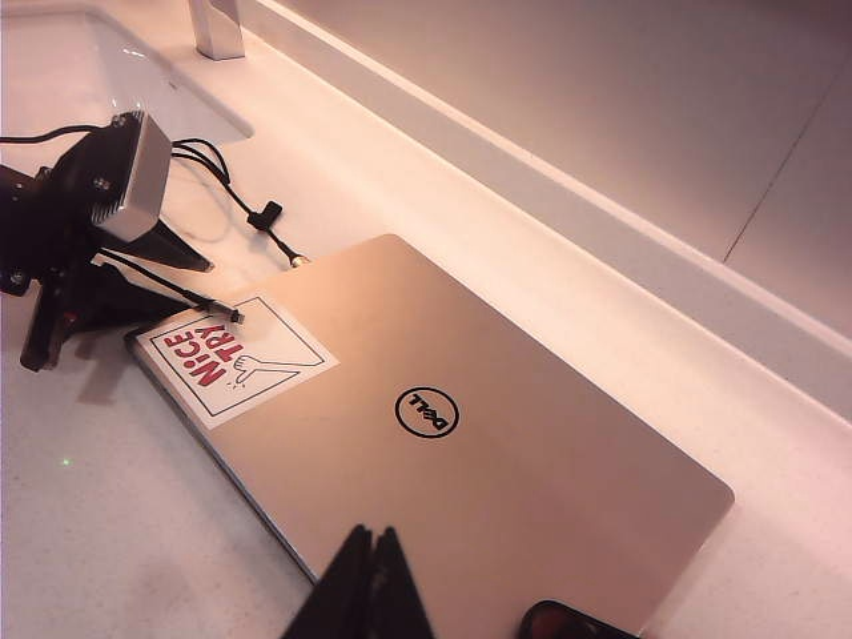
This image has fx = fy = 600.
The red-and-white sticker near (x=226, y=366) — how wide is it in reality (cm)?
8.9 cm.
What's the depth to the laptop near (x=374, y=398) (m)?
0.377 m.
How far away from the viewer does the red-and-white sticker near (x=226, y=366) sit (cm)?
37.6 cm.
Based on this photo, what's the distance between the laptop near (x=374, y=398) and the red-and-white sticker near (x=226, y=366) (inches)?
3.7 in.
